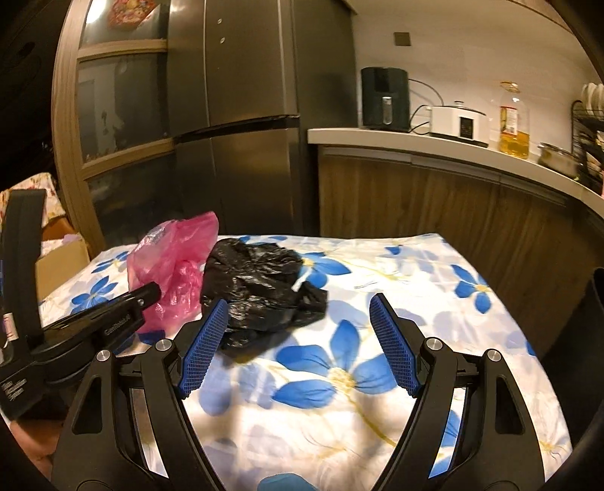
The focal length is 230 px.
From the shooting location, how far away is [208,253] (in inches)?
8.68

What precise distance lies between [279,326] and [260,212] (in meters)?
0.687

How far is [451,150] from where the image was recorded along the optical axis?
495 millimetres

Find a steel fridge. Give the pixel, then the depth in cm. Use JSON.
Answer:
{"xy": [245, 113], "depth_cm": 66.2}

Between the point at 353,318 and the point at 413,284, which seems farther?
the point at 413,284

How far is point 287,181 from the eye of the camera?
2.333 feet

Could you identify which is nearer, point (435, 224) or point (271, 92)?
point (271, 92)

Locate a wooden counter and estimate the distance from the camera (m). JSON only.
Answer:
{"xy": [434, 144], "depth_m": 0.516}

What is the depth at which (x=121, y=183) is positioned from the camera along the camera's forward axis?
2.737ft

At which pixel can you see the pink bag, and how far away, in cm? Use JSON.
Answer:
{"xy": [177, 261], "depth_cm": 20.0}

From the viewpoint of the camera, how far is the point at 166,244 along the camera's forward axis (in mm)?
189

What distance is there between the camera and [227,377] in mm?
149

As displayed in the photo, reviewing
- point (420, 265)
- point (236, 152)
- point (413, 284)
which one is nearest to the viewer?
point (413, 284)

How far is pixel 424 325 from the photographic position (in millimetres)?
194

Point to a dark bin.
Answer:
(589, 325)

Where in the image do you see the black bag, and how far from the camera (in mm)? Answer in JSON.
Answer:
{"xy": [257, 291], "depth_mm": 170}

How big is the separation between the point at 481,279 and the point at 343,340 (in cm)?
24.6

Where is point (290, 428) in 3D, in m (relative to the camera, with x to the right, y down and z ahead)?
(-0.006, 0.123, 0.113)

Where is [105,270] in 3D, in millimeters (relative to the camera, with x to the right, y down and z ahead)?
(-336, 52, 291)

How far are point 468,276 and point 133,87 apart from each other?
4.727 feet

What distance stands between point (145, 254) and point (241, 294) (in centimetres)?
9.8

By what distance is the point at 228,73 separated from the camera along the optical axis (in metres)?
0.616
